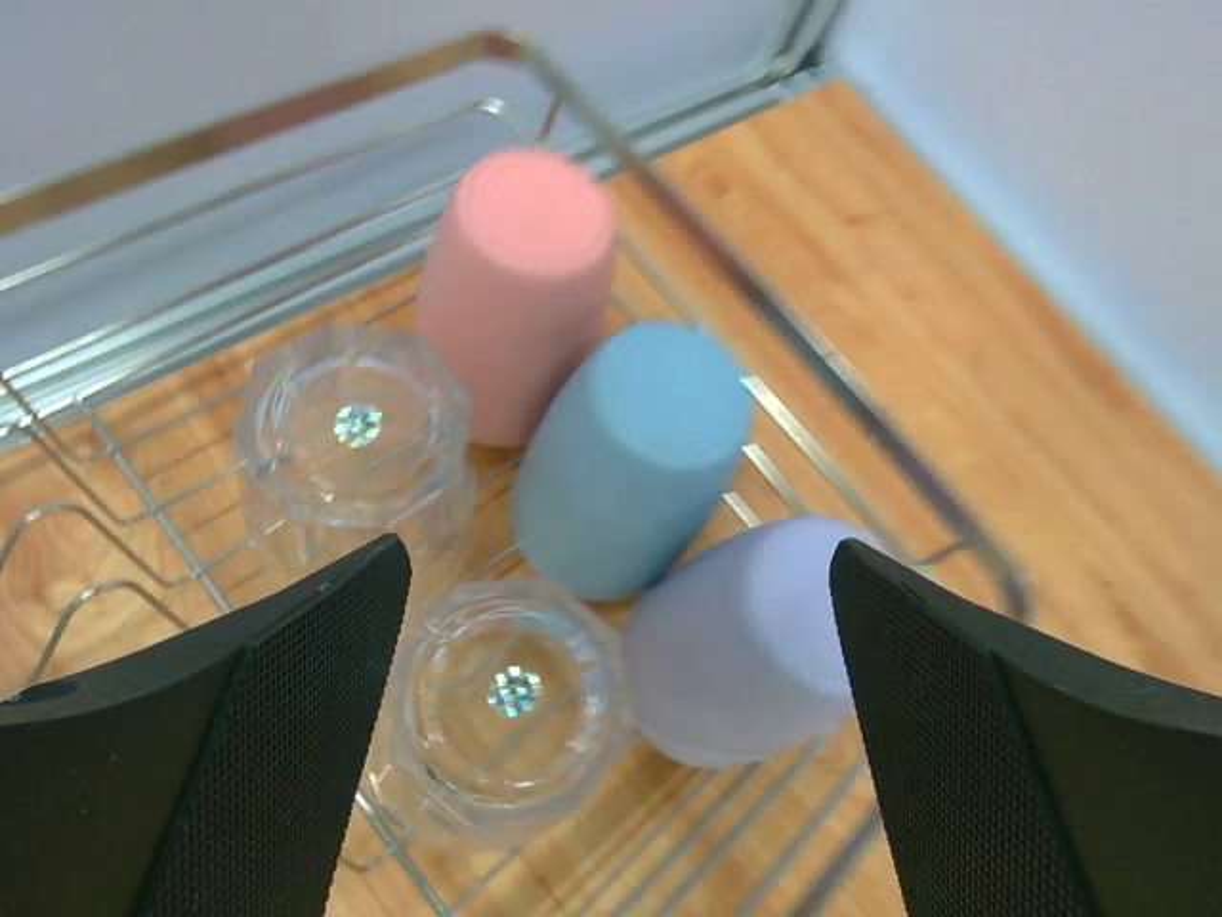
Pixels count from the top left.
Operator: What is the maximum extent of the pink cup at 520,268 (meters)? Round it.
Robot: My estimate is 0.11 meters.
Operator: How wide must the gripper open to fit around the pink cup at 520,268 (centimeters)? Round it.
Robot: It's about 6 centimeters across.
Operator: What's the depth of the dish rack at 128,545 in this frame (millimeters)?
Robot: It's 292 millimeters away.
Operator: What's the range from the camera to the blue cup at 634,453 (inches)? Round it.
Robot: Somewhere near 8 inches.
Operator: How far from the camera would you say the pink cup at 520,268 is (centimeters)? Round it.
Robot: Roughly 23 centimeters.
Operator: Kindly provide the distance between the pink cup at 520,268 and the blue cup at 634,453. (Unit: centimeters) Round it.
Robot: Roughly 7 centimeters.
